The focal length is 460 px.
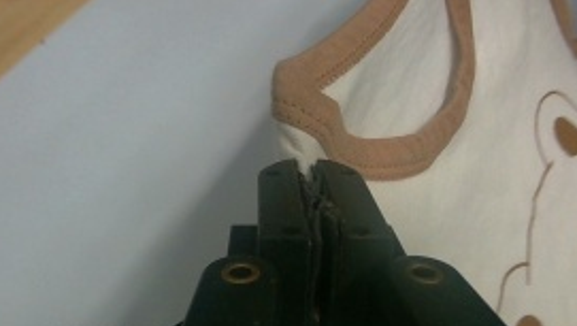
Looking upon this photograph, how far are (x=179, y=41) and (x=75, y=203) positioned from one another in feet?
0.414

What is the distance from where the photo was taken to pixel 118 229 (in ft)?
0.763

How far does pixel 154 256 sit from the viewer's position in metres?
0.226

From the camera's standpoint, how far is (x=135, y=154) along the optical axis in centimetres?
25.6

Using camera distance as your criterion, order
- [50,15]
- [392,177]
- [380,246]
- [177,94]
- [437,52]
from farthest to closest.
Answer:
1. [50,15]
2. [177,94]
3. [437,52]
4. [392,177]
5. [380,246]

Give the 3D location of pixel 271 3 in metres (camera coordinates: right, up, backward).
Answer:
(-0.012, 0.110, -0.323)

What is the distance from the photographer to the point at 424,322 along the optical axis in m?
0.063

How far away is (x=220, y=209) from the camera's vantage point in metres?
0.240

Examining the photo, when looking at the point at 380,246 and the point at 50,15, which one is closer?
the point at 380,246

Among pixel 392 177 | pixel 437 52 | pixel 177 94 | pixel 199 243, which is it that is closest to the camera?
pixel 392 177

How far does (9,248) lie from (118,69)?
125mm

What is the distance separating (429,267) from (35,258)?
0.213m

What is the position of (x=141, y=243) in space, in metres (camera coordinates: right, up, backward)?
(-0.075, -0.041, -0.229)

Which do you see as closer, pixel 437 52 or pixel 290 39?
pixel 437 52

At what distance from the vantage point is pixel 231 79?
0.287 meters

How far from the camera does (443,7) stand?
0.576 feet

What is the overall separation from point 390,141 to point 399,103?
0.058ft

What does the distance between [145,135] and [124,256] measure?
0.241ft

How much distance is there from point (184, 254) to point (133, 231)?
0.100ft

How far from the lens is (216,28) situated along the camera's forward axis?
1.015 ft

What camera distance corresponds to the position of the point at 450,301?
0.221ft

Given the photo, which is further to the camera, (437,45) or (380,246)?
(437,45)

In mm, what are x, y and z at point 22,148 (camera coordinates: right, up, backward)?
(-152, 9, -256)
